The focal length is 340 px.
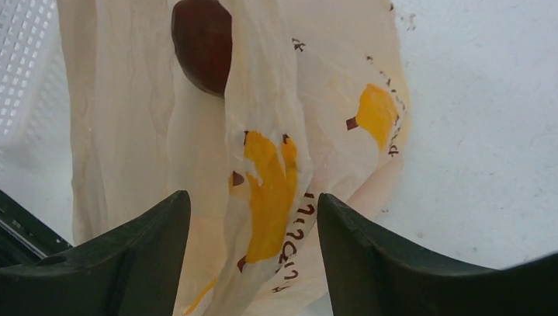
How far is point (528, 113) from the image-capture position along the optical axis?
288 millimetres

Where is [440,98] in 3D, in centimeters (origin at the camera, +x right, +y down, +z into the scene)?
(13.8, -5.1, 29.7)

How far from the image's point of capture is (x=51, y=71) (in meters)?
0.339

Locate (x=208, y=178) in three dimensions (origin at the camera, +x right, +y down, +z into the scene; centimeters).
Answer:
(-6.6, 1.9, 31.0)

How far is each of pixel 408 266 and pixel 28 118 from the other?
404mm

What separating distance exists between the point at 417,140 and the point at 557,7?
156 mm

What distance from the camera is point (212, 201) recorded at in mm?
308

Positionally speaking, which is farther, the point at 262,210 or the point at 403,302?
the point at 262,210

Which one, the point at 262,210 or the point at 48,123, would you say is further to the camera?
the point at 48,123

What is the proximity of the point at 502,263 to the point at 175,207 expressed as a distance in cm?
28.4

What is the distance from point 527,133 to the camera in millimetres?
288

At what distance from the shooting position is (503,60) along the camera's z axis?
0.293 meters

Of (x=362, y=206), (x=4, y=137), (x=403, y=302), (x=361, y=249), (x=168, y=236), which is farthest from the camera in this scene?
(x=4, y=137)

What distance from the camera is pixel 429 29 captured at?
301 mm

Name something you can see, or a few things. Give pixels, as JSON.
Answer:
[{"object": "dark red fruit", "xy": [202, 37]}]

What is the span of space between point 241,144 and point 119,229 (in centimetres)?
5.5

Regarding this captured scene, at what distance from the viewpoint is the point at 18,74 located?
0.306 metres

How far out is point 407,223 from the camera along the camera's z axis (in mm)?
294
